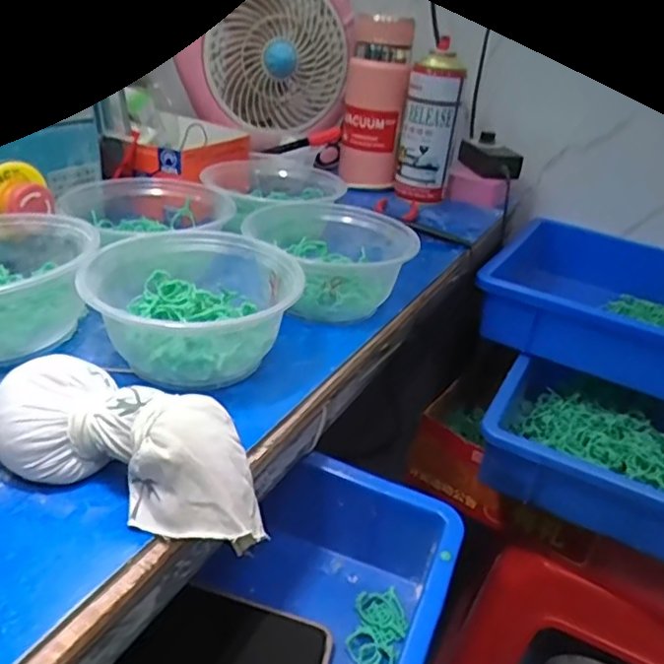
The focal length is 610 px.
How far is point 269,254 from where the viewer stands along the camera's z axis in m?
0.427

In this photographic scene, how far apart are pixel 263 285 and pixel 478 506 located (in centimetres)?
39.4

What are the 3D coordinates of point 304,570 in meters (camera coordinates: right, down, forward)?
(-0.019, 0.169, 0.434)

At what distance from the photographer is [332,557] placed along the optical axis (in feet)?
1.454

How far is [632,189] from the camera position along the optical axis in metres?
0.755

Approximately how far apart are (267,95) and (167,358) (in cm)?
51.8

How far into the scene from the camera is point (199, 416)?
0.948 feet

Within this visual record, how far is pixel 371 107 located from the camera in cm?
71.9

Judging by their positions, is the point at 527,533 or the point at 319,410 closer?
the point at 319,410

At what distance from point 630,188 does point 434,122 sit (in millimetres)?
269

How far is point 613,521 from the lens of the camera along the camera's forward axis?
1.755 ft

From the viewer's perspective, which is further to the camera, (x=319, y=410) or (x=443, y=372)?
(x=443, y=372)

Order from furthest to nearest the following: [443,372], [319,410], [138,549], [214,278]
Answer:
[443,372] > [214,278] > [319,410] > [138,549]

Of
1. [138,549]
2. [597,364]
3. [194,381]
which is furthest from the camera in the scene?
[597,364]

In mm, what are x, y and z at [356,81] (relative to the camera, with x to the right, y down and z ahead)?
(28, -295, 722)

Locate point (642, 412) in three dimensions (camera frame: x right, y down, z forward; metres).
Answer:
(0.334, 0.086, 0.660)

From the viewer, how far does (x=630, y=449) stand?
1.921 ft

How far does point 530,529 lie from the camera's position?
64.8 centimetres

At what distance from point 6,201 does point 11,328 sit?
12.4cm

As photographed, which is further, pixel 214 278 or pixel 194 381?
pixel 214 278

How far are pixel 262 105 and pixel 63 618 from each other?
0.668 m

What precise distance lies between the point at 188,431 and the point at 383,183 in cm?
55.5

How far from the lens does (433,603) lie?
0.340m
